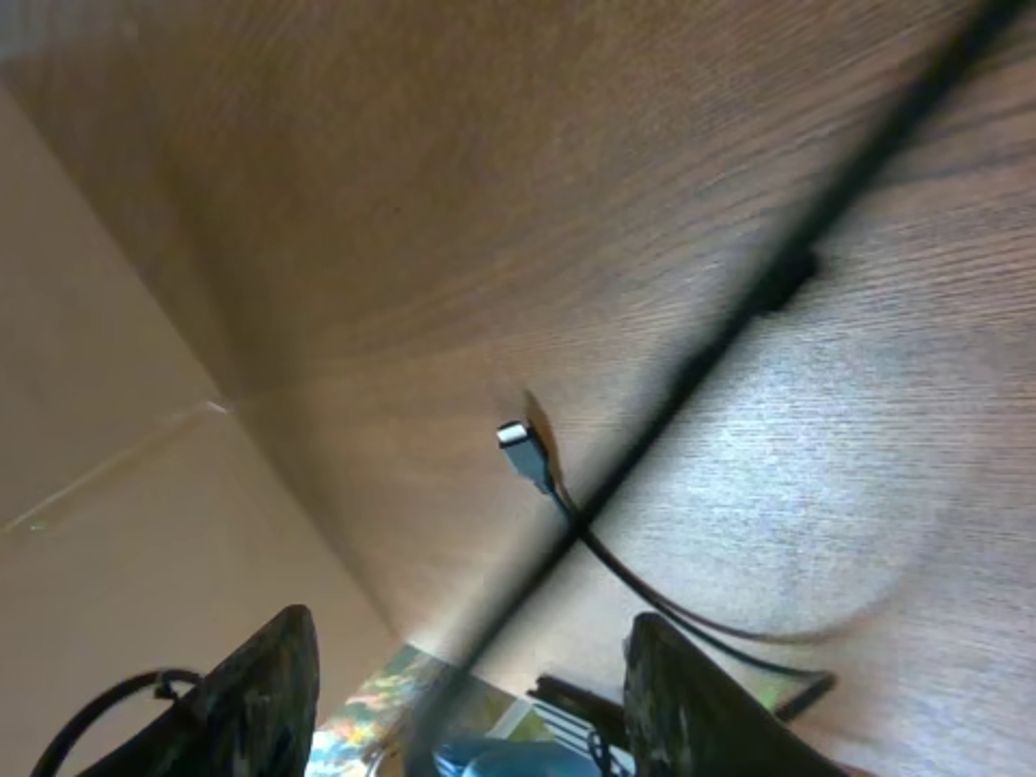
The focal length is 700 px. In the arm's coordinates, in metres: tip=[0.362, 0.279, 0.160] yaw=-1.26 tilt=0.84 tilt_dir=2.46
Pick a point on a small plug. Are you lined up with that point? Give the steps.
Small plug: at (516, 441)
Going straight down, the gripper lands at: (934, 165)
Error right in the image ~ -0.125 m
Error up in the image ~ -0.223 m
Image right, in the arm's axes = (cos(yaw), sin(yaw)) = (cos(-1.26), sin(-1.26)) = (0.306, -0.952)
Image up, in the arm's axes = (-sin(yaw), cos(yaw)) = (0.952, 0.306)
Move = error right * image right + error up * image up = -0.125 * (0.306, -0.952) + (-0.223) * (0.952, 0.306) = (-0.251, 0.051) m
Target = tip + move = (0.362, 0.279) + (-0.251, 0.051) = (0.111, 0.330) m
Distance to move = sqrt((-0.251)**2 + 0.051**2) = 0.256 m
Lined up (within 0.02 m)? 0.256 >= 0.02, so no
